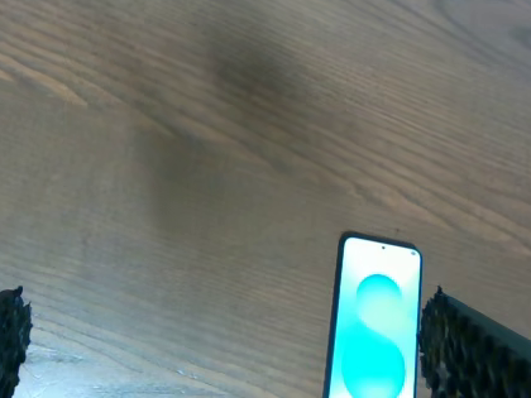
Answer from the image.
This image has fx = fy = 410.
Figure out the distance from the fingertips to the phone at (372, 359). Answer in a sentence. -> The distance from the fingertips to the phone at (372, 359) is 285 millimeters.
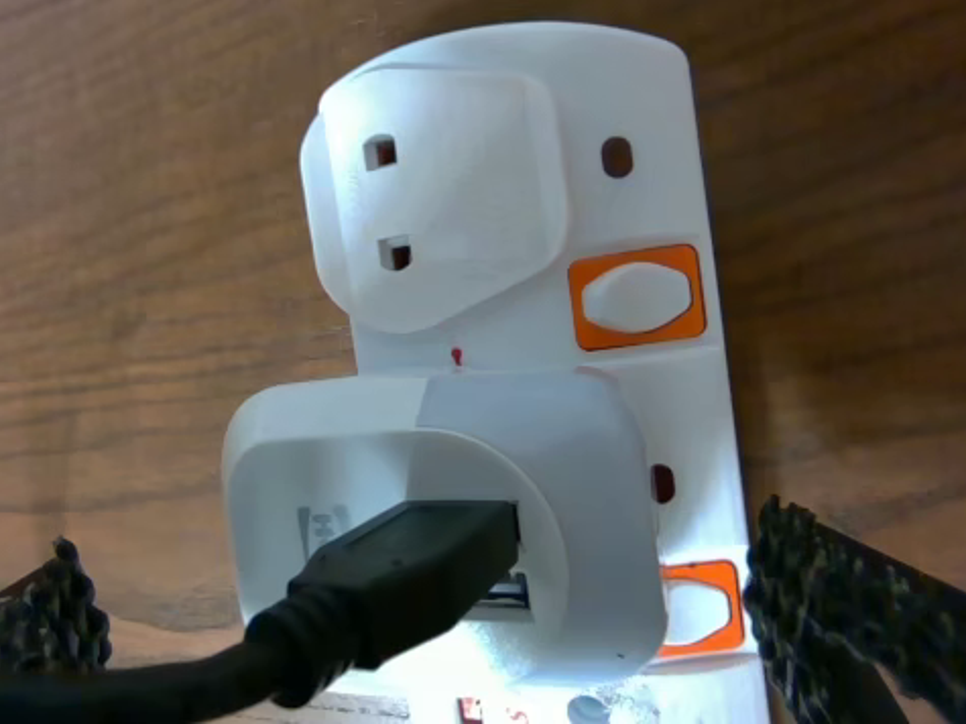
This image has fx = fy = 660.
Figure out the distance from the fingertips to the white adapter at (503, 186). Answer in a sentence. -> The distance from the fingertips to the white adapter at (503, 186) is 68 millimeters.
